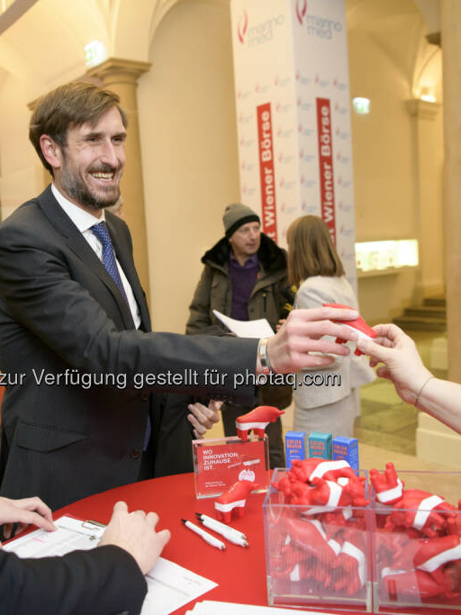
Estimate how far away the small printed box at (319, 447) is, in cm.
157.5
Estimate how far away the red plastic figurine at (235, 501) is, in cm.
154.3
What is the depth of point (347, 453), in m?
1.553
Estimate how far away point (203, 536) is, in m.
1.444
